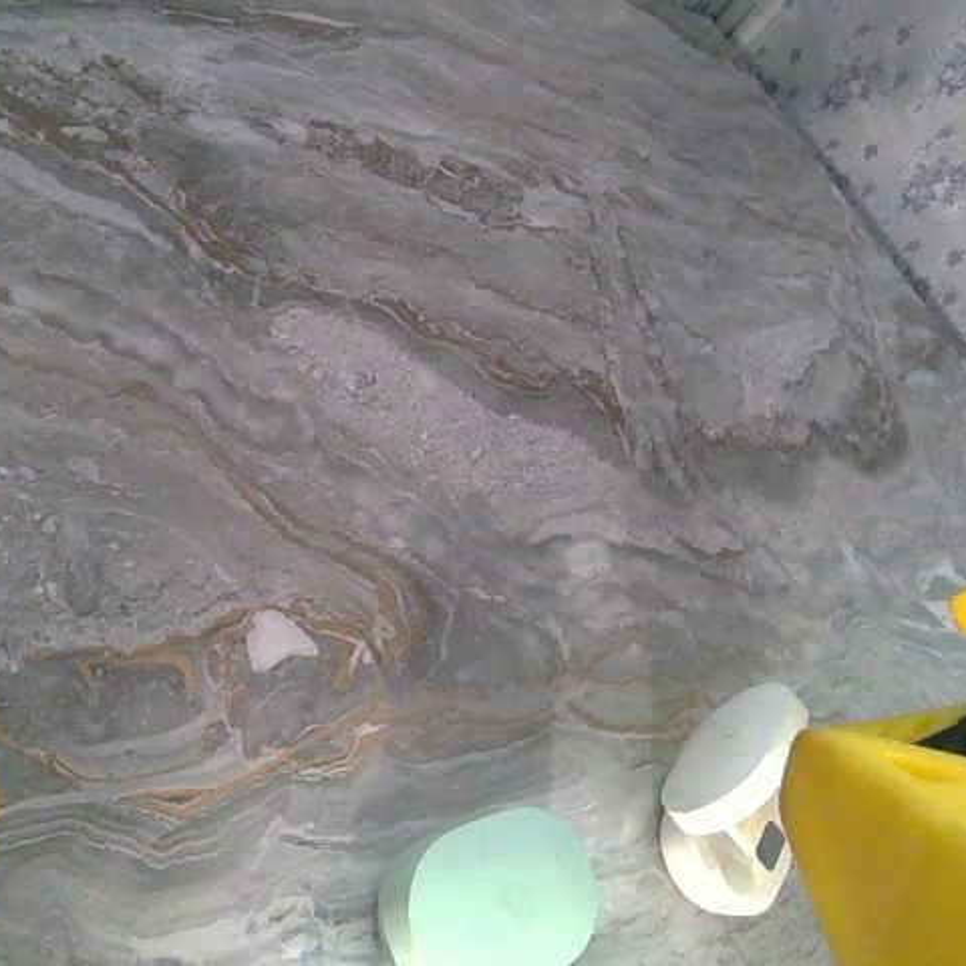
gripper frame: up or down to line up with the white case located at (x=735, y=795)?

Shift down.

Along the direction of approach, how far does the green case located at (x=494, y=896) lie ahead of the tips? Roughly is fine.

It's 7 cm.

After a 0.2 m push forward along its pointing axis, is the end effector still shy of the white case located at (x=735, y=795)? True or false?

False.

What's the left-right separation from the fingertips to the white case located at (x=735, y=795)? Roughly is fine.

My estimate is 10 cm to the right.

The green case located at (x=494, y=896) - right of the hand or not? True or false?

True.

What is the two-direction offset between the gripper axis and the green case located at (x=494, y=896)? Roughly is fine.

Move 3 cm to the right and 11 cm down.

